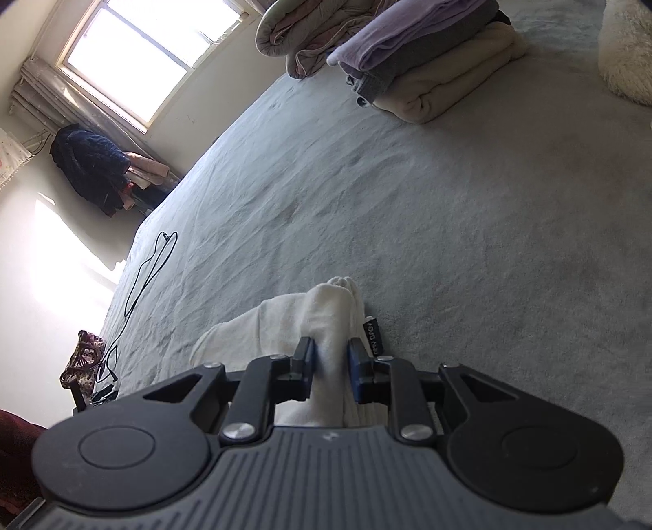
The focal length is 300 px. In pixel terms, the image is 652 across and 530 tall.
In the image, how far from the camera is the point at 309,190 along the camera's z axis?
1.219ft

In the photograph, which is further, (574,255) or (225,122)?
(225,122)

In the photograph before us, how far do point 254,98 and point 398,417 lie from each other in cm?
257.2

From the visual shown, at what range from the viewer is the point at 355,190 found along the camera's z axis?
0.305 m

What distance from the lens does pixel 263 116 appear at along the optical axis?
0.880 meters

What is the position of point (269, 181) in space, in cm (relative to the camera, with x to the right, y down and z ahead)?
(-10.0, -14.9, 48.9)

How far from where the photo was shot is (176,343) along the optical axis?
421 millimetres

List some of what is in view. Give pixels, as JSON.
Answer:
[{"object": "black cable", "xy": [151, 265]}]

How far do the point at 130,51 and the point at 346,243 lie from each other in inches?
112.16

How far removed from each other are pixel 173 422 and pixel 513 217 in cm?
20.2

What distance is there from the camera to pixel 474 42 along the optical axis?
0.706 ft

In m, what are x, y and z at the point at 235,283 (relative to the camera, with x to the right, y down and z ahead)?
(-0.120, 0.017, 0.381)

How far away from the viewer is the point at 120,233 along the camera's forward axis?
2.205 m

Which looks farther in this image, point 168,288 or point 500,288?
point 168,288

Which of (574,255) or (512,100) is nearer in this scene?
(574,255)

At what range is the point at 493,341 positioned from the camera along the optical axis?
5.58 inches

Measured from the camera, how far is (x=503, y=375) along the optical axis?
0.423ft

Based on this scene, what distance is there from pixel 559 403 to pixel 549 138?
18.6 cm
